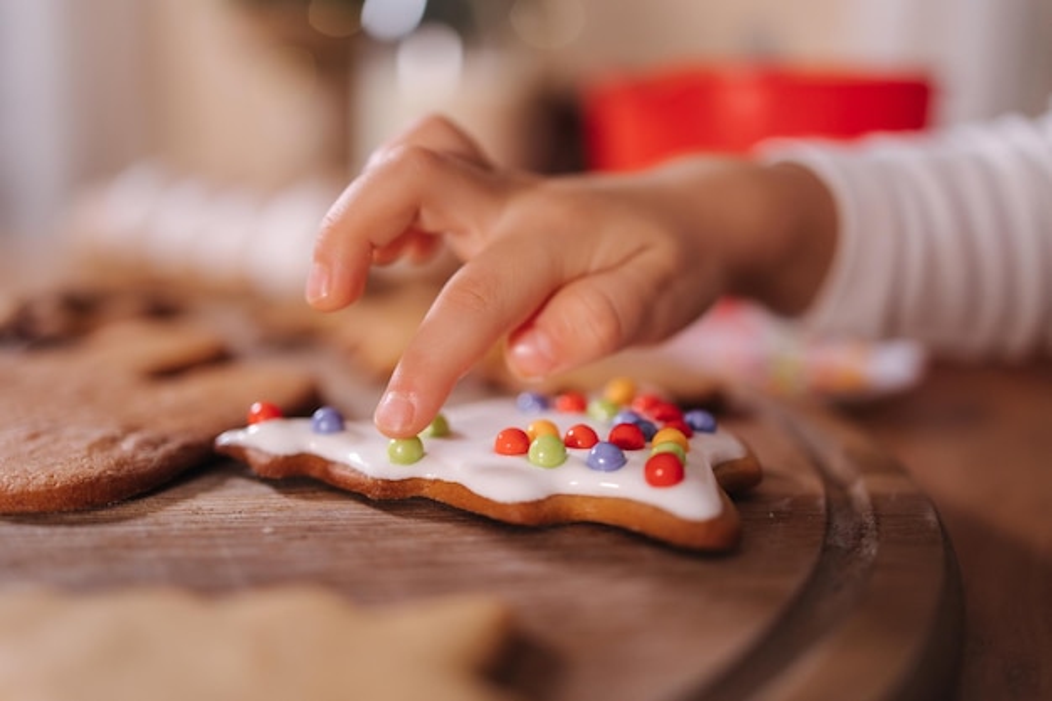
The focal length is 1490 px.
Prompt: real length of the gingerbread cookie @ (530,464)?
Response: 100mm

